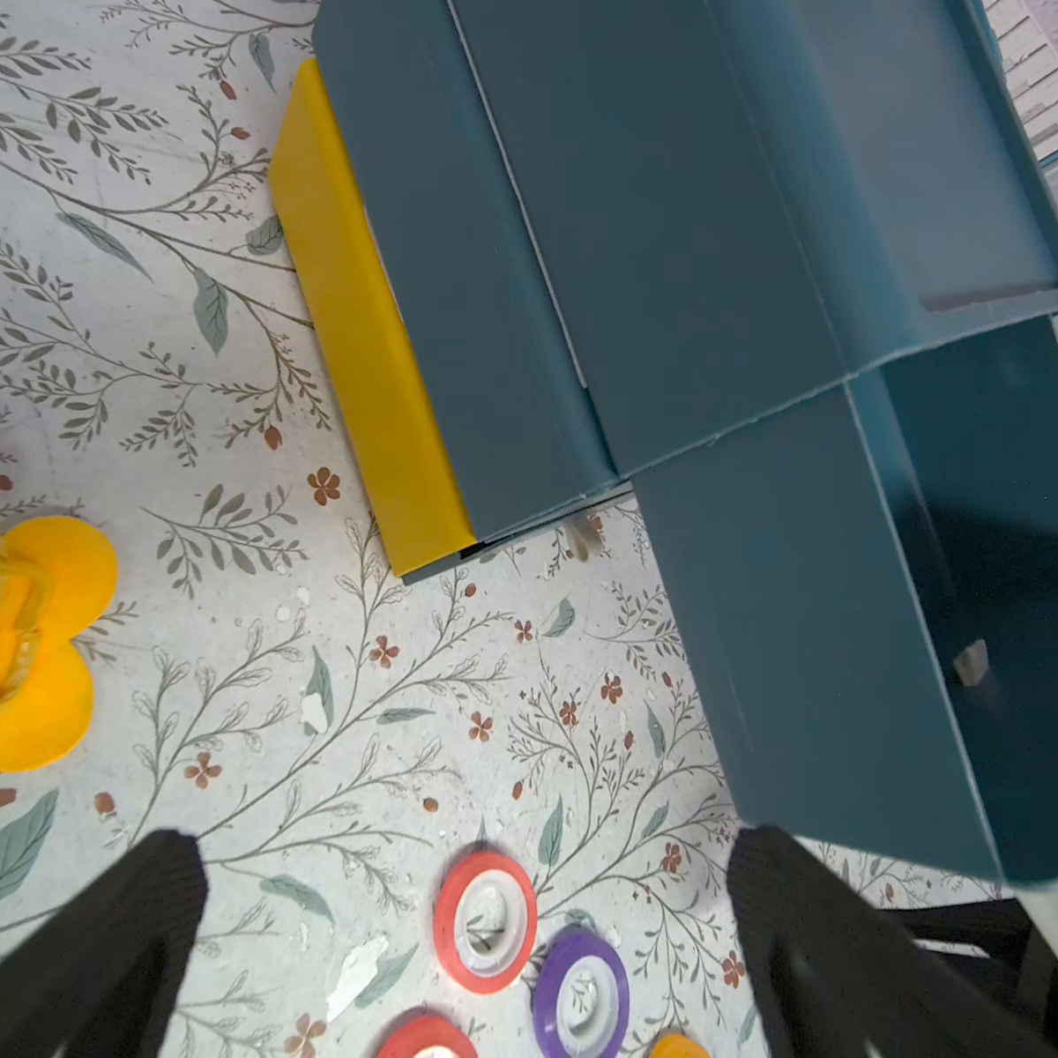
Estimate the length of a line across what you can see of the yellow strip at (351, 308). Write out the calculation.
Physical size ≈ 19.5 cm
Edge pixels: (286, 112), (436, 560)
Apparent size = sqrt((436 - 286)^2 + (560 - 112)^2) = 472 px
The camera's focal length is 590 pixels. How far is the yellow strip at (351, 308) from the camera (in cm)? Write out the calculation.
Distance from the camera = focal length * physical size / apparent size = 590 * 19.5 / 472 = 24.4 cm
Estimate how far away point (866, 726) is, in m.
0.127
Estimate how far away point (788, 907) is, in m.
0.080
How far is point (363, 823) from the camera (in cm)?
25.4
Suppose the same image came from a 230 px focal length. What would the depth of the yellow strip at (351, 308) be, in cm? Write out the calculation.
Distance from the camera = focal length * physical size / apparent size = 230 * 19.5 / 472 = 9.5 cm
